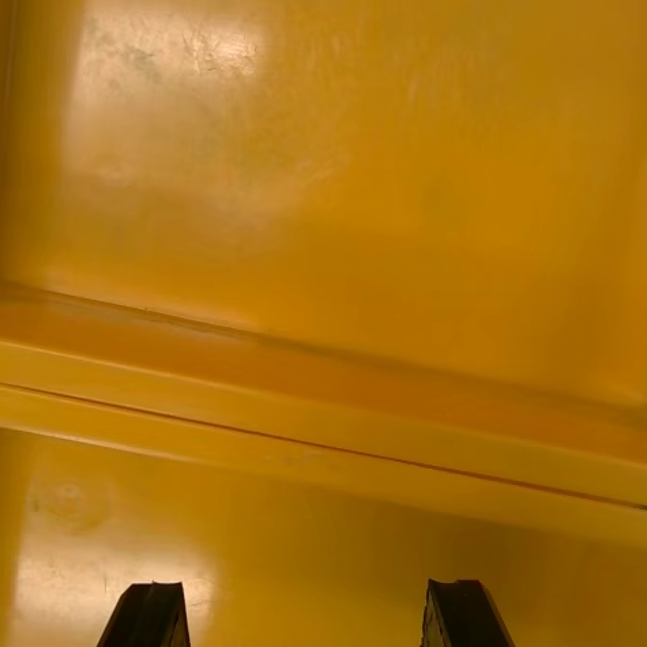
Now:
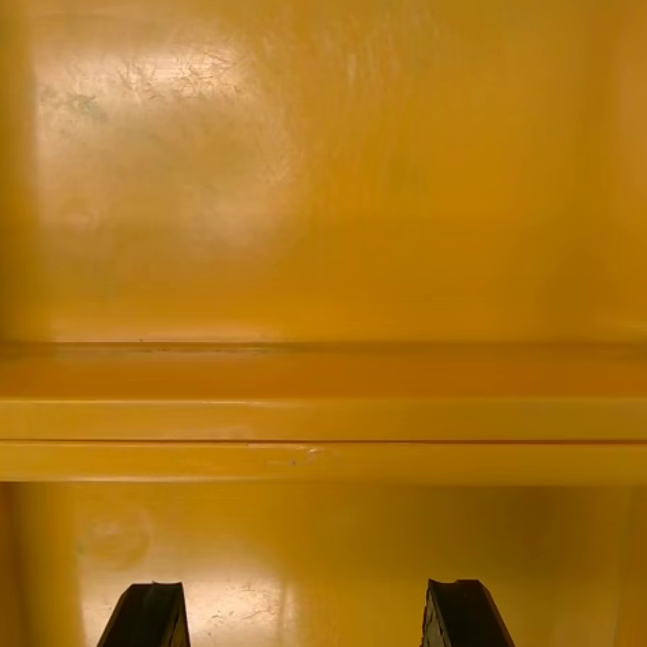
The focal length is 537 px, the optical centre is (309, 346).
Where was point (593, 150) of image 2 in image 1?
[619, 218]
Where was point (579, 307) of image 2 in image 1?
[575, 361]
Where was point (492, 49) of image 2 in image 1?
[548, 101]
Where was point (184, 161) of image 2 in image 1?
[229, 140]
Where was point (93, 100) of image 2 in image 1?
[150, 57]
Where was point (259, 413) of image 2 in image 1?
[265, 406]
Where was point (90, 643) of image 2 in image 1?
[25, 605]
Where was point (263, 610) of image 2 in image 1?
[211, 599]
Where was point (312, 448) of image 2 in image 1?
[310, 450]
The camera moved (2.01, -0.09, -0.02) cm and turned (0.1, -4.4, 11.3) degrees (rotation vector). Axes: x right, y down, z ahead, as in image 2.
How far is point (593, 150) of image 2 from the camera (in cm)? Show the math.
Match in image 1: (619, 218)
Lens distortion: small
With the camera's turn undone = (619, 218) rotated by (-0.1, 4.4, -11.3) degrees = (643, 148)
Disparity in x = 643 - 593 = 50 px
Pixels from centre = 643 - 309 = 334 px
Depth = (focal length × move right - pixels from centre × move ahead) / disparity = (537 × 2.01 - 334 × (-0.02)) / 50 = (1079.37 - (-6.68)) / 50 = 1086.05 / 50 = 21.7 cm
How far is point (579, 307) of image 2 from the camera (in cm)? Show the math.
Match in image 1: (575, 361)
Lens distortion: small
With the camera's turn undone = (575, 361) rotated by (-0.1, 4.4, -11.3) degrees = (626, 304)
Disparity in x = 626 - 579 = 47 px
Pixels from centre = 626 - 309 = 317 px
Depth = (focal length × move right - pixels from centre × move ahead) / disparity = (537 × 2.01 - 317 × (-0.02)) / 47 = (1079.37 - (-6.34)) / 47 = 1085.71 / 47 = 23.1 cm
